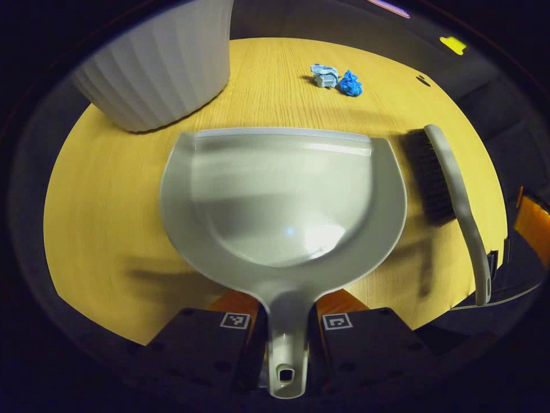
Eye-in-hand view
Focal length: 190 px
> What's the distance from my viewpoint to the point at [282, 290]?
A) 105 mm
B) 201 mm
A
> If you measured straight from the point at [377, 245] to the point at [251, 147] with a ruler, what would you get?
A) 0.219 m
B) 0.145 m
B
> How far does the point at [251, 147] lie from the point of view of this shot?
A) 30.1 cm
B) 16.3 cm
B
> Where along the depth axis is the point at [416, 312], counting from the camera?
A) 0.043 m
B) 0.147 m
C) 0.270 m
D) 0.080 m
B
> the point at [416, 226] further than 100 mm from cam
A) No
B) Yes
B
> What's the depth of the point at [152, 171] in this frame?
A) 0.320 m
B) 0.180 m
B
